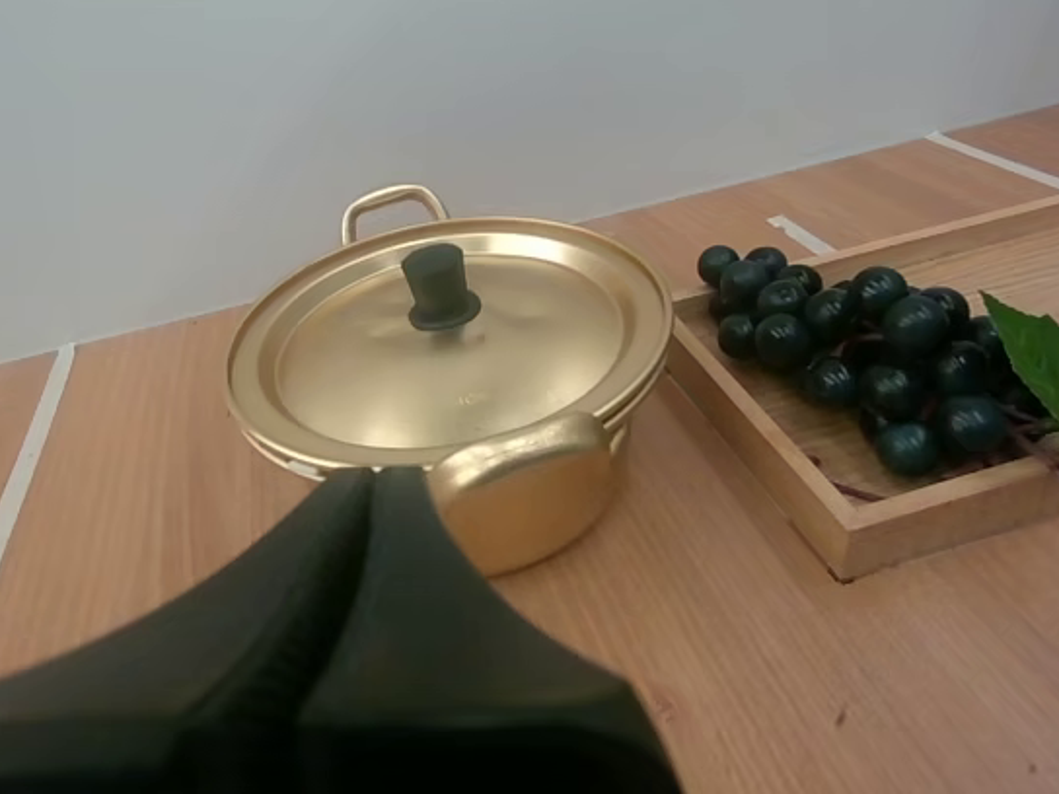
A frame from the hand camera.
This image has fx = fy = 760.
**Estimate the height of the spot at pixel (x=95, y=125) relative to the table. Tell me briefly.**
Its height is 0.129 m.

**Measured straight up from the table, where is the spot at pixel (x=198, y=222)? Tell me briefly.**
It's 0.061 m up.

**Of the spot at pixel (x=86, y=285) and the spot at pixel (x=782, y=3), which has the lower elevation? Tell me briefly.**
The spot at pixel (x=86, y=285) is lower.

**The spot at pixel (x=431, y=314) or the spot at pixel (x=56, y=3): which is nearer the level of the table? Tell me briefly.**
It's the spot at pixel (x=431, y=314).

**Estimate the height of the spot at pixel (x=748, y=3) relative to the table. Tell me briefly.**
Its height is 0.119 m.

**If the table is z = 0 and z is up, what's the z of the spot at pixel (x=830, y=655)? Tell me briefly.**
It's 0.000 m up.

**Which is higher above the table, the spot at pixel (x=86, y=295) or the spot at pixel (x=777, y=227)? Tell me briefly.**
The spot at pixel (x=86, y=295) is higher.

